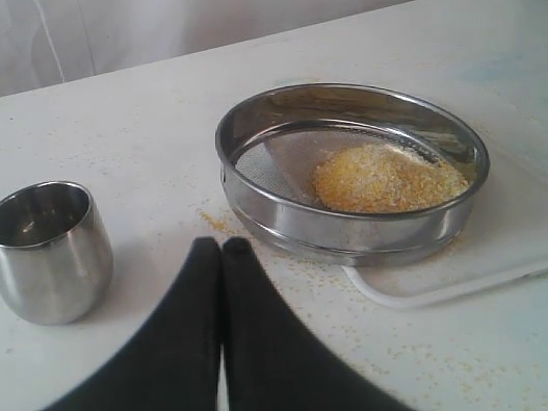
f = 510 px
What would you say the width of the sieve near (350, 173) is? The sieve near (350, 173): about 18.0 centimetres.
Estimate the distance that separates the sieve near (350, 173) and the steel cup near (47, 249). 26.5 centimetres
